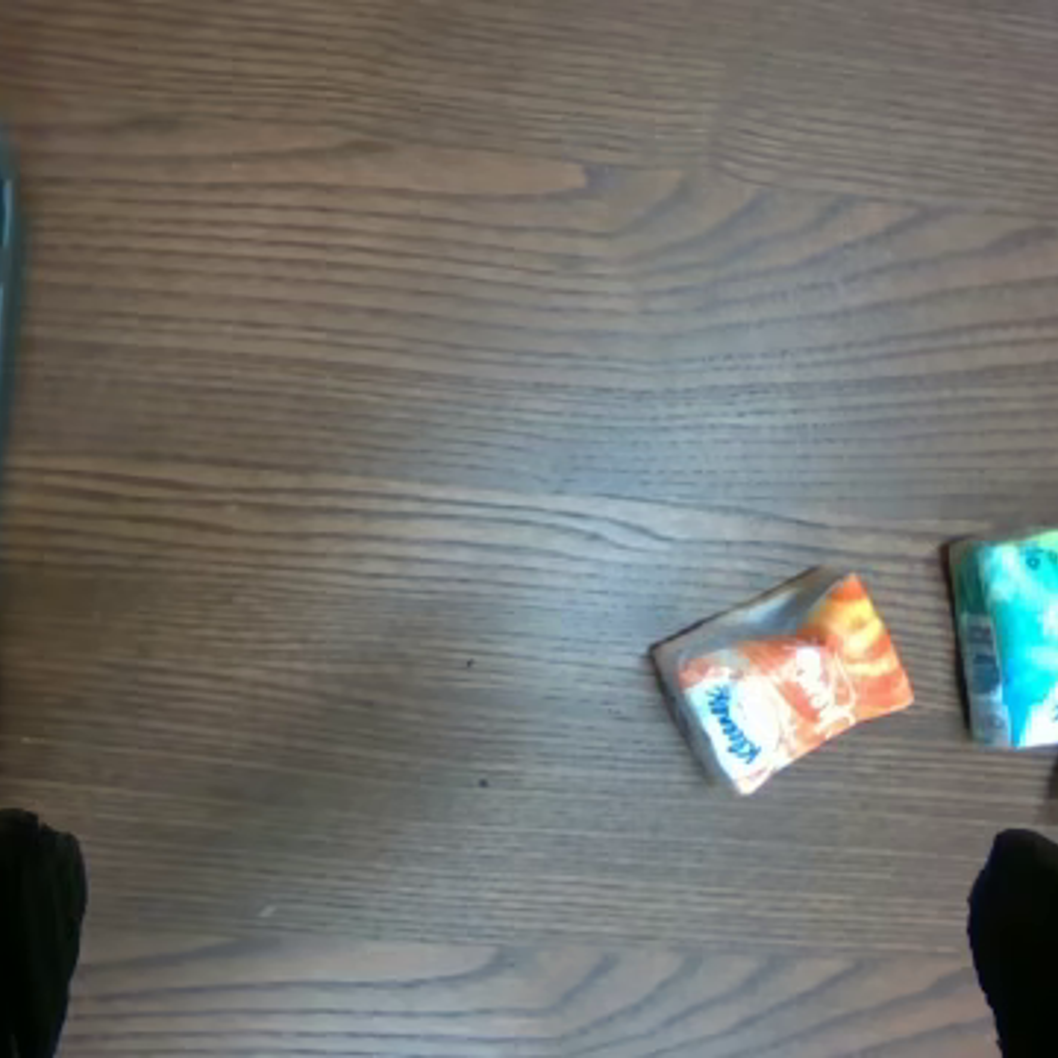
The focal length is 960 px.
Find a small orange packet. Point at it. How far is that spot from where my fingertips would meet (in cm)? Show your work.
Where the fingertips would meet: pixel (509, 869), depth ≈ 9.5 cm
Small orange packet: pixel (786, 671), depth ≈ 31.6 cm
Forward = object depth − fingertip depth = 31.6 − 9.5 = 22.1 cm
Right of the fingertips ≈ 8.9 cm
Down from the fingertips ≈ 1.3 cm
Distance = √(forward² + right² + down²) = √(22.1² + 8.9² + 1.3²) = 23.9 cm
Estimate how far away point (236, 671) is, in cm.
33.1
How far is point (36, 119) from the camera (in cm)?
33.1
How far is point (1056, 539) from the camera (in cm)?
33.5
